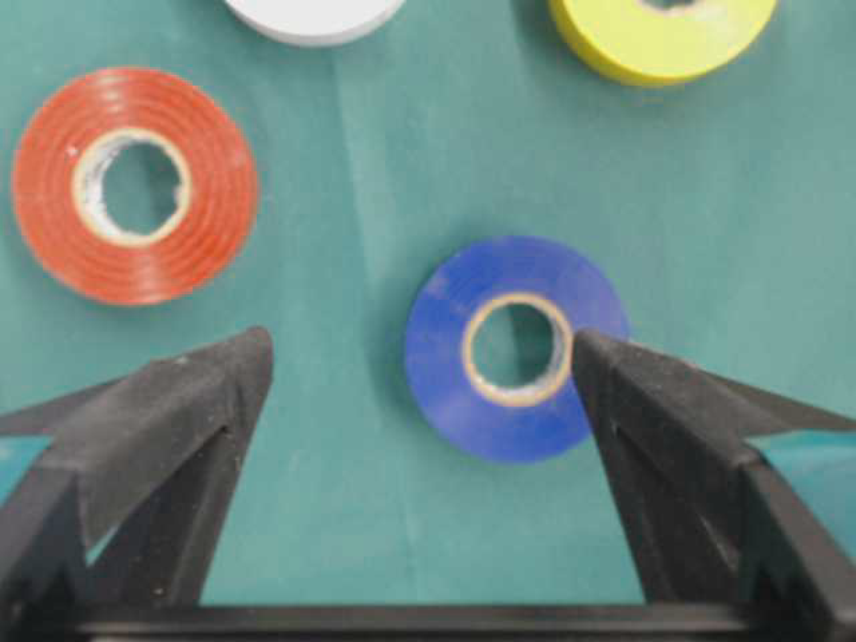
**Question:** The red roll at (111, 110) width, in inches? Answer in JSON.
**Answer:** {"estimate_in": 3.0}

